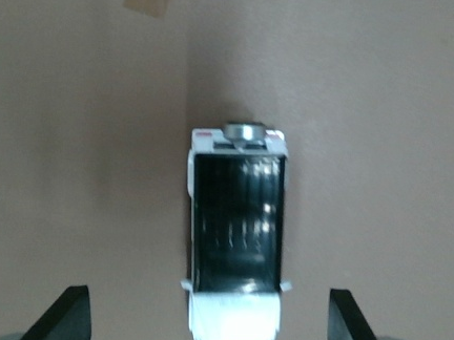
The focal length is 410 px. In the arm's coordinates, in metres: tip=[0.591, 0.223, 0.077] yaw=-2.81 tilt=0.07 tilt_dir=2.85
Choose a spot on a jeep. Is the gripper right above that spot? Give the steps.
Jeep: at (238, 245)
Going straight down, the gripper lands at: (213, 266)
Offset right in the picture ≈ 0.011 m
Offset up in the picture ≈ 0.011 m
Picture right, in the arm's axes = (cos(yaw), sin(yaw)) = (cos(-2.81), sin(-2.81)) = (-0.946, -0.326)
Picture up, in the arm's axes = (-sin(yaw), cos(yaw)) = (0.326, -0.946)
Move = offset right × picture right + offset up × picture up = 0.011 × (-0.946, -0.326) + 0.011 × (0.326, -0.946) = (-0.007, -0.014) m
Target = tip + move = (0.591, 0.223) + (-0.007, -0.014) = (0.584, 0.209) m
Distance to move = √((-0.007)² + (-0.014)²) = 0.016 m
Lined up (within 0.02 m)? 0.016 < 0.02, so yes
